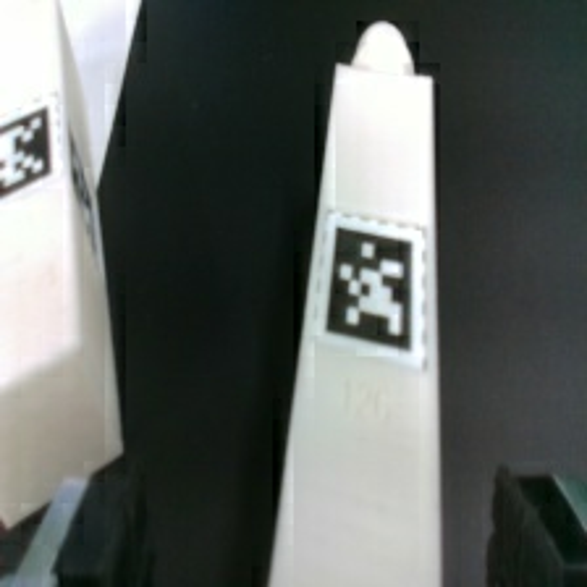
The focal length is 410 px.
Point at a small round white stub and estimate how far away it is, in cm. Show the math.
Pixel: (381, 48)
Edges: (361, 43), (407, 51)
Apparent size = √((407 - 361)² + (51 - 43)²) = 47 px
Real size ≈ 1.6 cm
Distance from the camera = focal length · real size / apparent size = 410 · 1.6 / 47 = 14.0 cm
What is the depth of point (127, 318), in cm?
13.5
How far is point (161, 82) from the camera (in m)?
0.185
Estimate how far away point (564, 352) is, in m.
0.128
